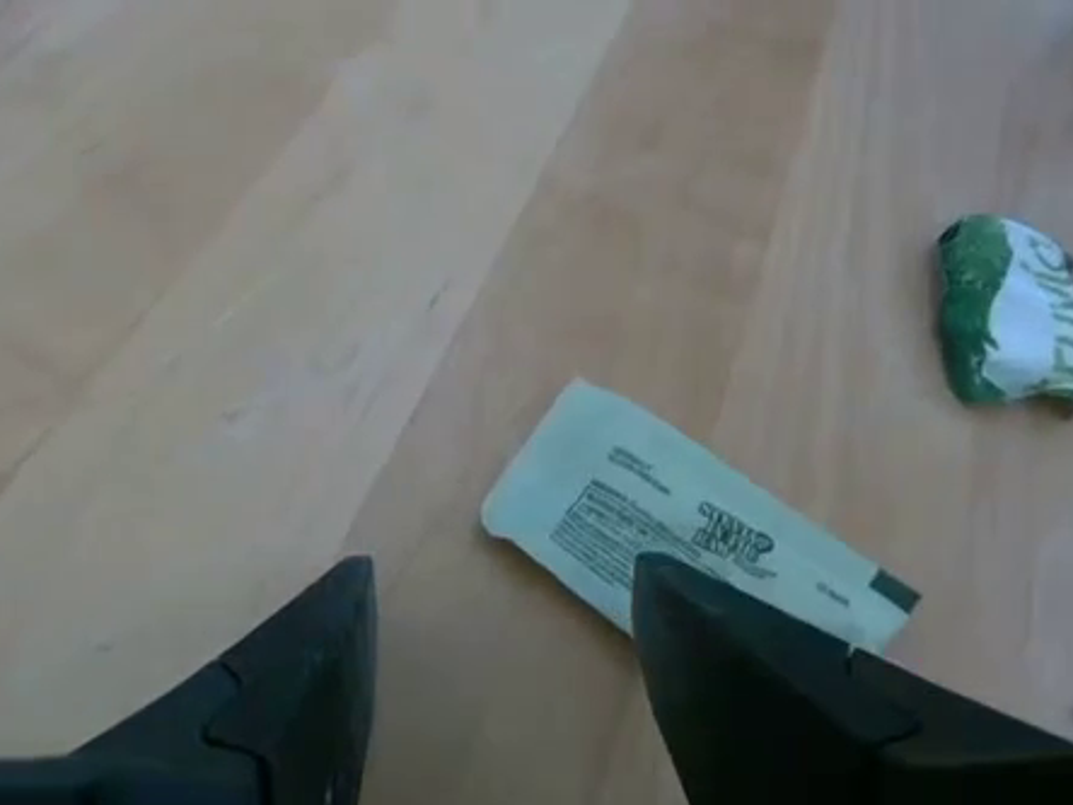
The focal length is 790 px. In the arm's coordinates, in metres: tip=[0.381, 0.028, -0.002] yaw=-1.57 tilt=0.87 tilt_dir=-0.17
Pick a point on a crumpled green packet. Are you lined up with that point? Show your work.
Crumpled green packet: pixel (1021, 308)
Going straight down, the gripper lands at: (490, 589)
Offset right in the picture ≈ 0.103 m
Offset up in the picture ≈ 0.058 m
Picture right, in the arm's axes = (cos(yaw), sin(yaw)) = (cos(-1.57), sin(-1.57)) = (0.001, -1.000)
Picture up, in the arm's axes = (-sin(yaw), cos(yaw)) = (1.000, 0.001)
Move = offset right · picture right + offset up · picture up = 0.103 · (0.001, -1.000) + 0.058 · (1.000, 0.001) = (0.058, -0.103) m
New position = tip + move = (0.381, 0.028) + (0.058, -0.103) = (0.439, -0.075) m
Distance to move = √(0.058² + (-0.103)²) = 0.118 m
Lined up (within 0.02 m)? 0.118 ≥ 0.02, so no
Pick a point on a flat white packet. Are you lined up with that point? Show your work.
Flat white packet: pixel (699, 523)
Going straight down, the gripper lands at: (490, 589)
Offset right in the picture ≈ 0.032 m
Offset up in the picture ≈ 0.011 m
Picture right, in the arm's axes = (cos(yaw), sin(yaw)) = (cos(-1.57), sin(-1.57)) = (0.001, -1.000)
Picture up, in the arm's axes = (-sin(yaw), cos(yaw)) = (1.000, 0.001)
Move = offset right · picture right + offset up · picture up = 0.032 · (0.001, -1.000) + 0.011 · (1.000, 0.001) = (0.011, -0.032) m
New position = tip + move = (0.381, 0.028) + (0.011, -0.032) = (0.392, -0.004) m
Distance to move = √(0.011² + (-0.032)²) = 0.034 m
Lined up (within 0.02 m)? 0.034 ≥ 0.02, so no
